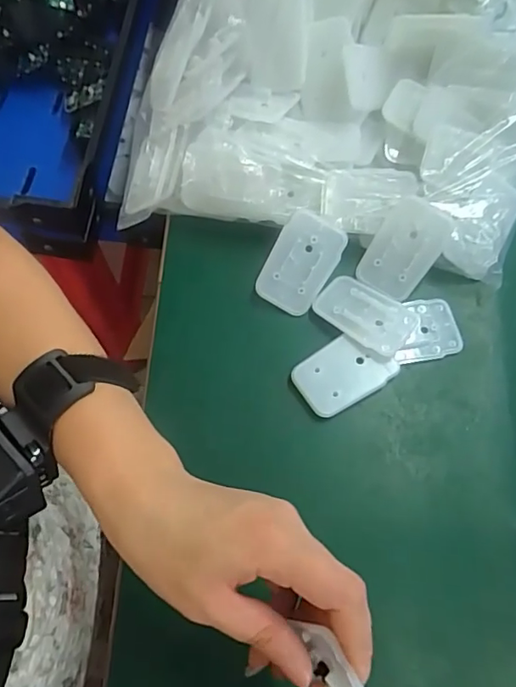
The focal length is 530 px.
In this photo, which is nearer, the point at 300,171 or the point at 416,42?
the point at 300,171

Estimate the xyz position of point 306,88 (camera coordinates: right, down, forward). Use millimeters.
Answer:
(36, -191, 411)

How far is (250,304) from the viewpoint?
0.383m

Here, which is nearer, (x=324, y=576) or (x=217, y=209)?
(x=324, y=576)

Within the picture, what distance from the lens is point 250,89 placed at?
41.7cm

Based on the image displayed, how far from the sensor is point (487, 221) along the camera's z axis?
14.82 inches

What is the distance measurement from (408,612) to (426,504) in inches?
2.65

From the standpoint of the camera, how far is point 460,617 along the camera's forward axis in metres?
0.317

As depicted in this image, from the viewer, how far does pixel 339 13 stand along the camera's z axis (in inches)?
15.72

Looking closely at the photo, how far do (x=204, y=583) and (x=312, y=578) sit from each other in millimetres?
46

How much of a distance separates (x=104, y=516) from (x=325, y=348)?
192 mm

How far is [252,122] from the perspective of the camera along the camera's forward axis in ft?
1.315

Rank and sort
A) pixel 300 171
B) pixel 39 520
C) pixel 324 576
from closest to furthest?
pixel 324 576 < pixel 39 520 < pixel 300 171

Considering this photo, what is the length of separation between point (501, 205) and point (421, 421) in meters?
0.161

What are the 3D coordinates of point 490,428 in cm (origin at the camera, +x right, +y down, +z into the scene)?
(15.6, 5.8, 35.8)

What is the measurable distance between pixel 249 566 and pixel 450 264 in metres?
0.268

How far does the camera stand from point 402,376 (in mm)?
366

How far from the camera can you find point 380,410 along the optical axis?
35.7 centimetres

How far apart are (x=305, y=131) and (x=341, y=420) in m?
0.212

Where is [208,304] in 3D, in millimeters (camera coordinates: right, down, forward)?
(-37, -27, 385)

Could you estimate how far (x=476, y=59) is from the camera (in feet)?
1.250

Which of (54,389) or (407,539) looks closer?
(54,389)

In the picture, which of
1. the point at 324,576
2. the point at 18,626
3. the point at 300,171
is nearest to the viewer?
the point at 324,576
